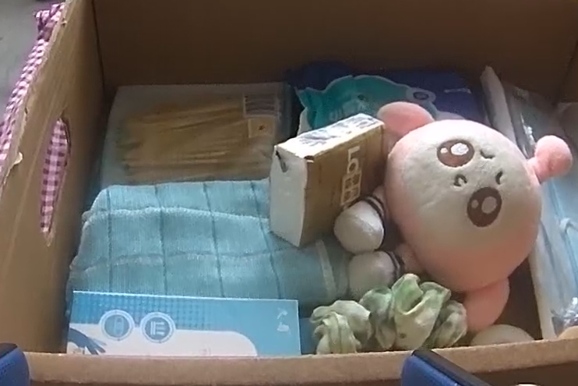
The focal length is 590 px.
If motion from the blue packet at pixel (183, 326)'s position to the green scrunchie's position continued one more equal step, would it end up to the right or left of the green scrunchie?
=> right
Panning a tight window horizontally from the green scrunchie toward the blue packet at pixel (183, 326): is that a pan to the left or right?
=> left
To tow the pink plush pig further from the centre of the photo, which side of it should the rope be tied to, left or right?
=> right
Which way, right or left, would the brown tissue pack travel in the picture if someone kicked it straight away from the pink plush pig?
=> left
